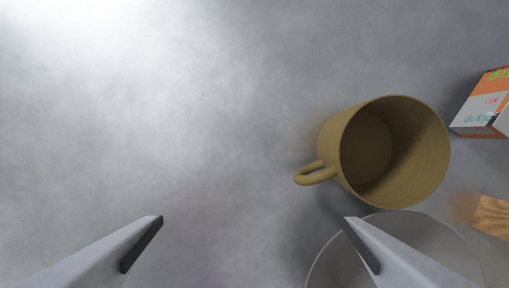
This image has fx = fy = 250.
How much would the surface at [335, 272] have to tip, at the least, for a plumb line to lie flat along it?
46°.

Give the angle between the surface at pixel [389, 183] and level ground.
85°.

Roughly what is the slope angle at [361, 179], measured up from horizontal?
0°.

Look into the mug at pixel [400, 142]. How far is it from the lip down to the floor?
7.6cm.

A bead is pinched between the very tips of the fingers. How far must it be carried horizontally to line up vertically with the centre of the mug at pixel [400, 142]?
12.7cm.

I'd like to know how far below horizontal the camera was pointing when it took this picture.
87°.

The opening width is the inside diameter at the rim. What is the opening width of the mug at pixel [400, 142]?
9.6cm.

